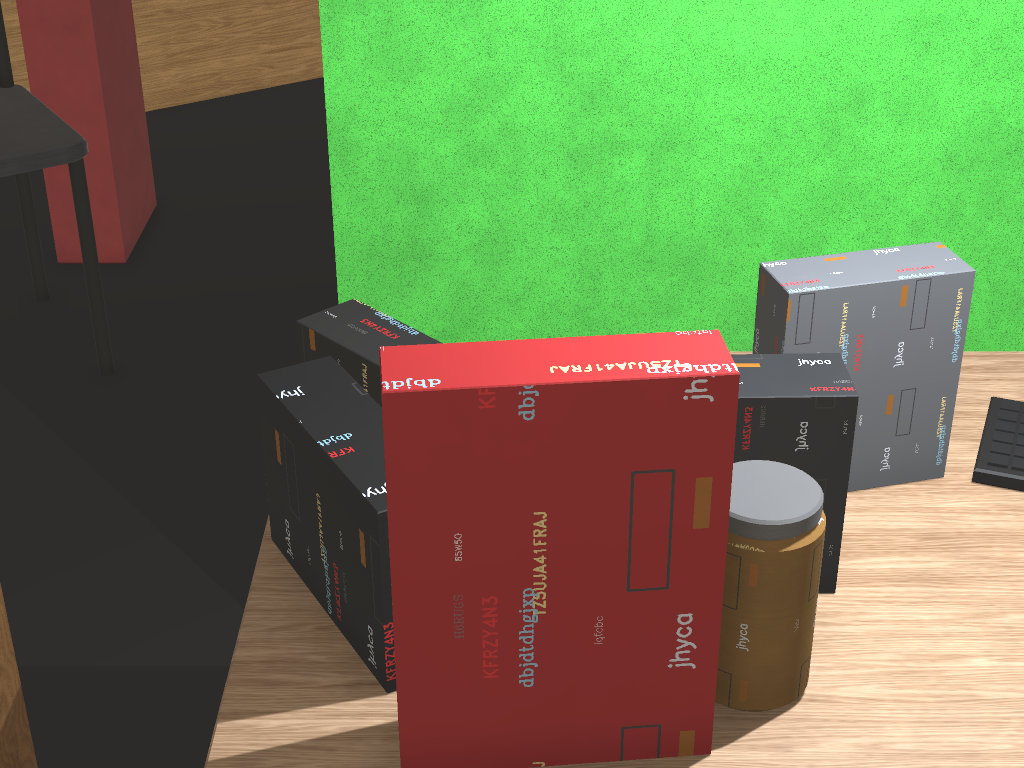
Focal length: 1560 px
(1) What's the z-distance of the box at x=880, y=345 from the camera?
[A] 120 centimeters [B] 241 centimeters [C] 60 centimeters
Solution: [A]
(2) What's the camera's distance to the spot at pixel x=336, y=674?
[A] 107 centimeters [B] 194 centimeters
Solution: [A]
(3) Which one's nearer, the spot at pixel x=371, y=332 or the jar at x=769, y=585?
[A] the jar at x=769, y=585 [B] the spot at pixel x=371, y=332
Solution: [A]
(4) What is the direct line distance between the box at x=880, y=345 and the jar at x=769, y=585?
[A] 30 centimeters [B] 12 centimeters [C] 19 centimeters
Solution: [A]
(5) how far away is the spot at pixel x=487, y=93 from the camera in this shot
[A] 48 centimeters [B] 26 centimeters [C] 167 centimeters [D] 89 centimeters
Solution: [C]
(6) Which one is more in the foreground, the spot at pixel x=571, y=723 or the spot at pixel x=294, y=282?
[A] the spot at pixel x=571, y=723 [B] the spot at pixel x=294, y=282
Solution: [A]
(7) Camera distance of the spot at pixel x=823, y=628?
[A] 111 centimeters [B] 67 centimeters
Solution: [A]
